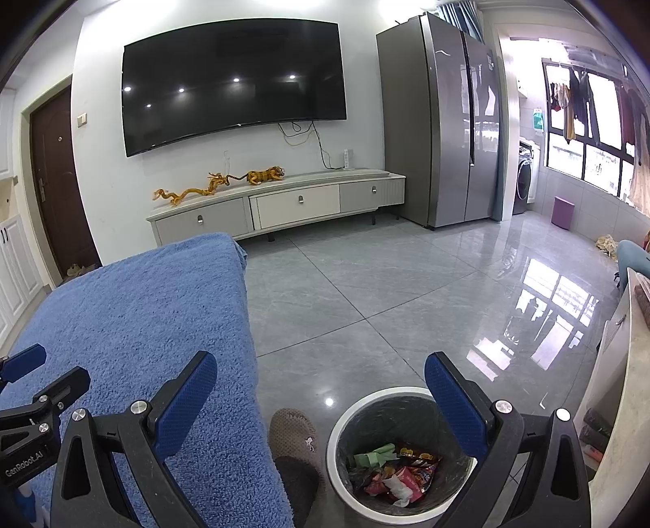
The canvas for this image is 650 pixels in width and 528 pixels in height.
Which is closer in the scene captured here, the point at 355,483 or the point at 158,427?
the point at 158,427

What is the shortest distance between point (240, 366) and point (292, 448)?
0.38 metres

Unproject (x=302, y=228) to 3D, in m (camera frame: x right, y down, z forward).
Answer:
(-0.143, -0.410, 1.849)

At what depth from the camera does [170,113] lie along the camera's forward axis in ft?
3.46

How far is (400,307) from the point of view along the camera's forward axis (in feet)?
3.31

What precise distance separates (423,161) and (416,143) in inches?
5.89

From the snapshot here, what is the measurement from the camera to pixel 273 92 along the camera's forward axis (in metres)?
1.26

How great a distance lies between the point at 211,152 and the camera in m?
1.36

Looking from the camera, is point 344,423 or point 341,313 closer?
point 344,423

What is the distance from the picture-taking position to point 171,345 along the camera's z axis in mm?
239

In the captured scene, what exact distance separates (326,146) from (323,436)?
1.80m

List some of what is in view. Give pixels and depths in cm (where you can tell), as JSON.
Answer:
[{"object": "wall TV", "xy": [231, 81], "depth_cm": 111.7}, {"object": "white-rimmed bin", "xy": [345, 422], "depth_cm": 35.7}, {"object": "grey fridge", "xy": [442, 122], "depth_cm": 126.1}, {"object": "white counter", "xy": [626, 406]}, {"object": "brown slipper", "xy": [294, 439], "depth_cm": 49.1}, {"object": "TV cabinet", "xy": [284, 207], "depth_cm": 150.5}]

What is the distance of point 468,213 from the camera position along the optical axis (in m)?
1.77

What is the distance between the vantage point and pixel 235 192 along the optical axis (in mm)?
1355

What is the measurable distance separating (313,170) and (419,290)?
1.19 meters

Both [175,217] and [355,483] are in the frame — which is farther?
[175,217]

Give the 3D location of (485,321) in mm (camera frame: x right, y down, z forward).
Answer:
(696, 160, 882)

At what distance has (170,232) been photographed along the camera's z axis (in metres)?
1.25
